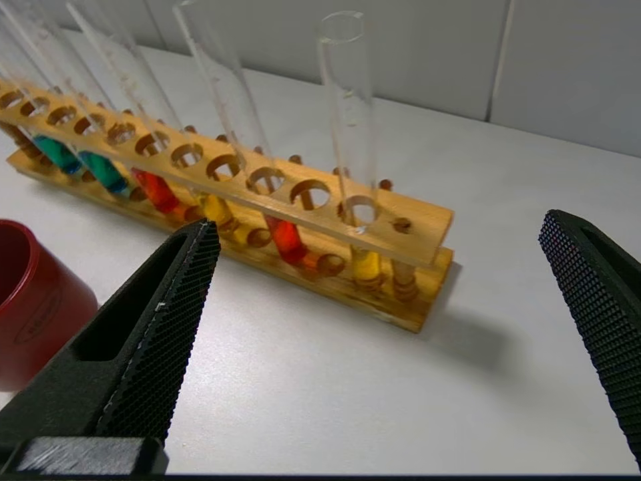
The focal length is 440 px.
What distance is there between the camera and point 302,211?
0.772 feet

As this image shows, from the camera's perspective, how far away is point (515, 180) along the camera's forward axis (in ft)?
1.11

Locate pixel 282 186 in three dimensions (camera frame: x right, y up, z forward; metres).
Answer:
(-0.021, 0.030, 0.248)

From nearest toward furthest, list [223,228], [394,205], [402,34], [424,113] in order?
[394,205] < [223,228] < [402,34] < [424,113]

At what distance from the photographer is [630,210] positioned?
30.5 cm

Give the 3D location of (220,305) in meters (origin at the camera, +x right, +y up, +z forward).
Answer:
(-0.070, -0.046, 0.309)

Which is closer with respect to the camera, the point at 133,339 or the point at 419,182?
the point at 133,339

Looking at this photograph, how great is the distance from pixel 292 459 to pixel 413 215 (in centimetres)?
15.0

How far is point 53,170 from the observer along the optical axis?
0.41 metres

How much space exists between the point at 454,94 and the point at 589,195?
0.469 ft

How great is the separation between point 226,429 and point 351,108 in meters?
0.20

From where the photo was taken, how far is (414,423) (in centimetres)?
24.2

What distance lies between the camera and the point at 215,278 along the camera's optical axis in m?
0.32

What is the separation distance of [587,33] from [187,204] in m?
0.32

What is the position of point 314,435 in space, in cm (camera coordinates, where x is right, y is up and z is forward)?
(-0.3, -11.1, 24.7)

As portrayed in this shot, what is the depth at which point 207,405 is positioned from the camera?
10.52 inches

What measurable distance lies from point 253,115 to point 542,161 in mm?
252

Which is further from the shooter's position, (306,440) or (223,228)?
(223,228)

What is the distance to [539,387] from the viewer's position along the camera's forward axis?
0.794ft

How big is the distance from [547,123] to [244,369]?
0.31 m

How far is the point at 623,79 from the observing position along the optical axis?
29.8 cm

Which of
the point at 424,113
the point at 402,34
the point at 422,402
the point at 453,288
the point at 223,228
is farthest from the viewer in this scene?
the point at 424,113

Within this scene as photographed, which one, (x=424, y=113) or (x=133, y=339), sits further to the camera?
(x=424, y=113)
